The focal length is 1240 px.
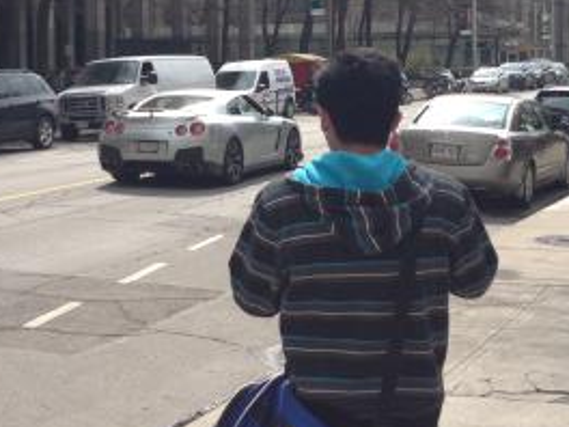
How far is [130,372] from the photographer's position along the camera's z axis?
7526 millimetres

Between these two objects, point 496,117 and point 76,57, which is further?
point 76,57

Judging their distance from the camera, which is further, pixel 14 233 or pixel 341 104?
pixel 14 233

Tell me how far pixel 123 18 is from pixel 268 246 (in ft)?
240

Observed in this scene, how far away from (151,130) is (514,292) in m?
8.89

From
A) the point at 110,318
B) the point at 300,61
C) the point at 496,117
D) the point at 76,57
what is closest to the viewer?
the point at 110,318

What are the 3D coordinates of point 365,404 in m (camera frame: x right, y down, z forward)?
(0.18, 0.44, 2.90)

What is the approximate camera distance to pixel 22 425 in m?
6.39

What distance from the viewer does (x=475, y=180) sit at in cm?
1546

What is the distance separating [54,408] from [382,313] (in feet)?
13.6

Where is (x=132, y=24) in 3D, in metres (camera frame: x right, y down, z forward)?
(-9.31, -11.53, 75.24)

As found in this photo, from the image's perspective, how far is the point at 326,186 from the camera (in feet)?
9.55

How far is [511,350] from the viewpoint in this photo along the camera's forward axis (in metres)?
7.80

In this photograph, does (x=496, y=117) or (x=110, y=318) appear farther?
(x=496, y=117)

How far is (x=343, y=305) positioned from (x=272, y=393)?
262 millimetres

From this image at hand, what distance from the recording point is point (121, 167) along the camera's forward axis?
59.4 feet

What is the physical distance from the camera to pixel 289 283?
2.97 metres

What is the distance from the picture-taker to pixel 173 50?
5079 cm

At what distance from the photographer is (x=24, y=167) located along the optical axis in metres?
21.8

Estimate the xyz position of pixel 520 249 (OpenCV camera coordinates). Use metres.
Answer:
(2.28, 0.34, 12.16)

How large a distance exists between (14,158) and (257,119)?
274 inches

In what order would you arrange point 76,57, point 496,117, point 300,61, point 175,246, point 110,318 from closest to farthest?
point 110,318
point 175,246
point 496,117
point 300,61
point 76,57

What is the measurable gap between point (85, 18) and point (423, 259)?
229ft
